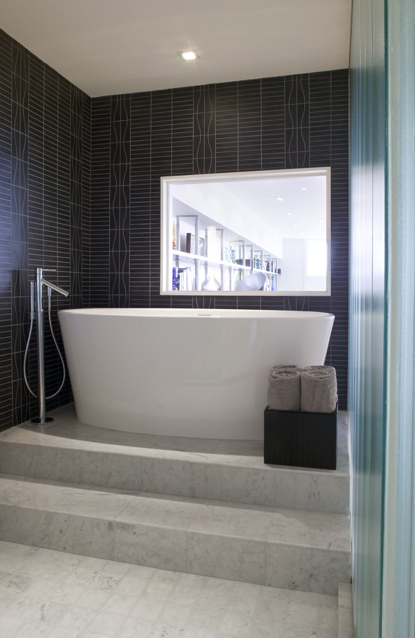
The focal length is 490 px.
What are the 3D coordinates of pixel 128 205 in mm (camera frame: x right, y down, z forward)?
(-639, -926, 4007)

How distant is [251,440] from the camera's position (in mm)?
2694

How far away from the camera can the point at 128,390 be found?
9.21 ft

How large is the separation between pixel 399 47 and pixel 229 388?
2.23m

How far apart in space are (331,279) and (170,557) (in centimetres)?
223

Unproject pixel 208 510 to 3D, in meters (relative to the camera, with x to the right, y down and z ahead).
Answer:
(0.00, 0.85, 2.18)

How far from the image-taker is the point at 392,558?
22.2 inches

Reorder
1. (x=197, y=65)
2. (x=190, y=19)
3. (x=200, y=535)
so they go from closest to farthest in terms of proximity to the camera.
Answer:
(x=200, y=535)
(x=190, y=19)
(x=197, y=65)

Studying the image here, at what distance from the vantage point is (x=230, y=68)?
3.50 meters

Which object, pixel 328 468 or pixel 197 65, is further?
pixel 197 65

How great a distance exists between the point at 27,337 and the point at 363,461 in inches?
104

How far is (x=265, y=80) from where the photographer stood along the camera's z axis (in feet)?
11.9

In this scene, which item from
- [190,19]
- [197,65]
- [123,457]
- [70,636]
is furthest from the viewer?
[197,65]

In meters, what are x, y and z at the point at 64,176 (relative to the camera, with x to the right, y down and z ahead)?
(-1.06, -1.06, 3.67)

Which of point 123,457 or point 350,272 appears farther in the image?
point 350,272

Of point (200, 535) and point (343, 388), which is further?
point (343, 388)

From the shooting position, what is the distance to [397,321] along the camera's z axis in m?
0.55

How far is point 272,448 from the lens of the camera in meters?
2.28

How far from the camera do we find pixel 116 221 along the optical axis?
403 centimetres

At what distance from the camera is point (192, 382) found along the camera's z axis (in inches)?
106

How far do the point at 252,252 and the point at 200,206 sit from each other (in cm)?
222

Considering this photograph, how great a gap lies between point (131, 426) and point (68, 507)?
2.29ft

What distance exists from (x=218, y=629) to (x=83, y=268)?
2940 mm
